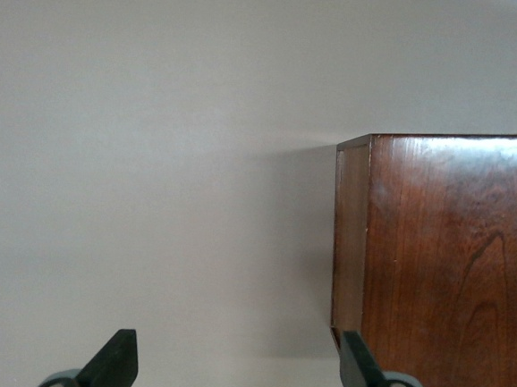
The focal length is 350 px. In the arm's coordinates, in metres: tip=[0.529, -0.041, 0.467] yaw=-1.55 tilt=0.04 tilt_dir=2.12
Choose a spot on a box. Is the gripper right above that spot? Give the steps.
Box: pixel (441, 268)
Spot straight below the gripper: (264, 224)
Offset right in the picture ≈ 0.220 m
Offset up in the picture ≈ -0.031 m
Picture right, in the arm's axes = (cos(yaw), sin(yaw)) = (cos(-1.55), sin(-1.55)) = (0.021, -1.000)
Picture up, in the arm's axes = (-sin(yaw), cos(yaw)) = (1.000, 0.021)
Move = offset right * picture right + offset up * picture up = 0.220 * (0.021, -1.000) + (-0.031) * (1.000, 0.021) = (-0.026, -0.221) m
Goal = tip + move = (0.529, -0.041) + (-0.026, -0.221) = (0.503, -0.262) m
Distance to move = sqrt((-0.026)^2 + (-0.221)^2) = 0.223 m
Lined up (within 0.02 m)? 0.223 >= 0.02, so no
